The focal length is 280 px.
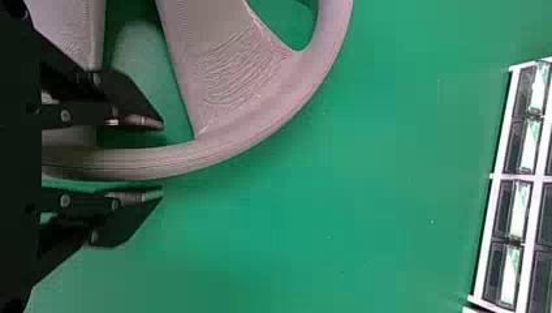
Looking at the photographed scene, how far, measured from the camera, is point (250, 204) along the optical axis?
21.0 cm

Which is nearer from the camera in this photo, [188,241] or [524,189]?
[188,241]

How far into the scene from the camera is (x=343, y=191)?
25.1 cm

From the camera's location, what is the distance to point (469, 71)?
1.154ft

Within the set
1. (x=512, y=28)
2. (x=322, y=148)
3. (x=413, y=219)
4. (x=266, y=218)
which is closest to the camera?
(x=266, y=218)

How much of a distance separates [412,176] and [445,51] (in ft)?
0.52

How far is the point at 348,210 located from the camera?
0.25 metres

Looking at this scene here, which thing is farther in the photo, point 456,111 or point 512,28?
point 512,28

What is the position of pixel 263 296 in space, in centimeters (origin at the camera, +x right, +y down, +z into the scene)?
(-1.0, 10.5, 21.4)

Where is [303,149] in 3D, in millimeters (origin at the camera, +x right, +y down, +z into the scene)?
(22, -8, 233)

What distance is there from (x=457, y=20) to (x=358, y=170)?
0.795ft

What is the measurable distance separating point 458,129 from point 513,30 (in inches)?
7.98

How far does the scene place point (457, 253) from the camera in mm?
340

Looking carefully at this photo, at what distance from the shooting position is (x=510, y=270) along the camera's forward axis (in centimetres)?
32.3

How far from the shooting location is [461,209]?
1.130 feet

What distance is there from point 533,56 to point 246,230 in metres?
0.52

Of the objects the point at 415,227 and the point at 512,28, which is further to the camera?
the point at 512,28

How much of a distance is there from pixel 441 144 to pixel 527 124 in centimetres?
13.6

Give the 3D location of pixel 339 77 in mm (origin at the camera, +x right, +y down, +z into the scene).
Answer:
(56, -73, 252)

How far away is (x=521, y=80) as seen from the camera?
0.38 metres

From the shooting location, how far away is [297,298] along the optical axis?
0.23m

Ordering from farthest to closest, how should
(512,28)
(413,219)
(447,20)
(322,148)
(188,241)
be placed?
(512,28), (447,20), (413,219), (322,148), (188,241)

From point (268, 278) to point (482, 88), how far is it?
36.5 cm
